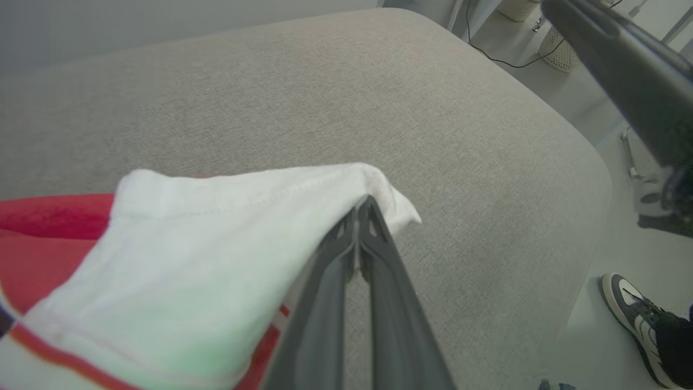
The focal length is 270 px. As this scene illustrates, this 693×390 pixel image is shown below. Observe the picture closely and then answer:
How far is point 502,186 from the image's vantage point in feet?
0.969

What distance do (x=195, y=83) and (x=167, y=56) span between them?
0.172ft

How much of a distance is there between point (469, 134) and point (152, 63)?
0.350 metres

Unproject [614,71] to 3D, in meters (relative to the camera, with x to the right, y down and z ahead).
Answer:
(0.150, -0.064, 0.140)

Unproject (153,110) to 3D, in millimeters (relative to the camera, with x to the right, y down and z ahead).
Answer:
(-155, -61, 209)

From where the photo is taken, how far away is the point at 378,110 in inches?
11.59

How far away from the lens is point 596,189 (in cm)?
34.2

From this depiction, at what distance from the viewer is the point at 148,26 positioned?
0.405m

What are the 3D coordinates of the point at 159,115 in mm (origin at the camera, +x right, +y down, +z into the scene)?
(-149, -56, 207)

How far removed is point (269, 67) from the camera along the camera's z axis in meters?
0.284

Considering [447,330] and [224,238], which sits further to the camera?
[447,330]

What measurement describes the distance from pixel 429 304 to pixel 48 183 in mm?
266

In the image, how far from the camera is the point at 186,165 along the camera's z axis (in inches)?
7.44

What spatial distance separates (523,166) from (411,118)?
0.160 metres

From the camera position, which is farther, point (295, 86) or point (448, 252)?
point (295, 86)

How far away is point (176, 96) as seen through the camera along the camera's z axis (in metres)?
0.224

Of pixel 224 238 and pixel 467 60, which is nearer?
pixel 224 238

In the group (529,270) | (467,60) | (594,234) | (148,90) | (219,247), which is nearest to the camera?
(219,247)

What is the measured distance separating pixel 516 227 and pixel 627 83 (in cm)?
16.5

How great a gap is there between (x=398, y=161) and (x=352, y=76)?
13.1 centimetres

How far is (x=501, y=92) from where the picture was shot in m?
0.431

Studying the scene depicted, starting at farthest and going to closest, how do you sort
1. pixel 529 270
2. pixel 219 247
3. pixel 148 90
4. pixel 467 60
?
pixel 467 60
pixel 529 270
pixel 148 90
pixel 219 247

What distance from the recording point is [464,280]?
0.708 ft
